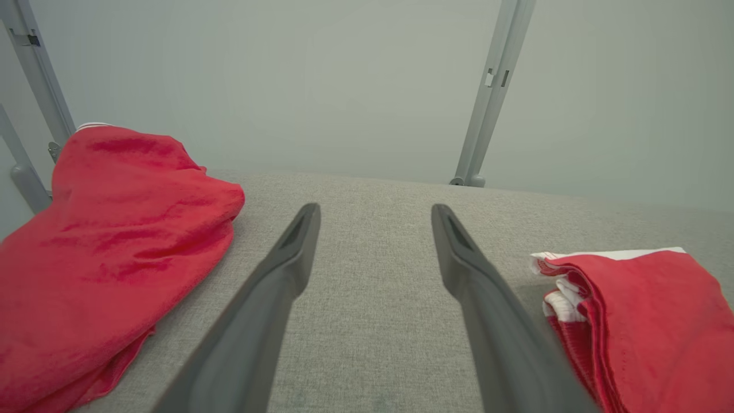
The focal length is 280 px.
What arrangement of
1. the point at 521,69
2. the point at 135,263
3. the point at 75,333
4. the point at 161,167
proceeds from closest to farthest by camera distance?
the point at 75,333 < the point at 135,263 < the point at 161,167 < the point at 521,69

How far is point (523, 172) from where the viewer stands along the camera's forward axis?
2.391ft

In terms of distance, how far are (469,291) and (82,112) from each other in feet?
3.078

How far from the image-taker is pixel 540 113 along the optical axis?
2.121 ft

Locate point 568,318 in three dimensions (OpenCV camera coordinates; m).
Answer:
(0.135, 0.081, 0.183)

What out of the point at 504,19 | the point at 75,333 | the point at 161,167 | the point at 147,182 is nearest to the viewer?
the point at 75,333

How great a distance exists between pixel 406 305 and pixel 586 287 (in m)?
0.123

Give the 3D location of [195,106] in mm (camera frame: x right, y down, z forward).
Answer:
(-393, -209, 636)

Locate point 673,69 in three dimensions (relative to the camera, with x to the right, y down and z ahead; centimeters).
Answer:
(68.1, -28.6, 58.3)

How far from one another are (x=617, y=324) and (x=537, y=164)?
64.6 centimetres

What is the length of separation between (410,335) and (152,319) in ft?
0.552

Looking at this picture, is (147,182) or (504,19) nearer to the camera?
(147,182)

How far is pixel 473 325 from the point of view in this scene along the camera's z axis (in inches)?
2.70

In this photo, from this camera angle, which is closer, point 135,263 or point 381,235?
point 135,263

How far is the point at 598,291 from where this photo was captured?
16.9 centimetres

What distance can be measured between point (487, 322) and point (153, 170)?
11.24 inches

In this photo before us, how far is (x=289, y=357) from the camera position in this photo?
0.180 metres

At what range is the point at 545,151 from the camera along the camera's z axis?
69.4 centimetres

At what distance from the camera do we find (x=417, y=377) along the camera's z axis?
0.574 ft

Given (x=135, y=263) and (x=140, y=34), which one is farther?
(x=140, y=34)

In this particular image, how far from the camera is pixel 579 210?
0.381 meters

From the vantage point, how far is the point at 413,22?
1.793 ft

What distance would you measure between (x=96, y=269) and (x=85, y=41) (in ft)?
2.211
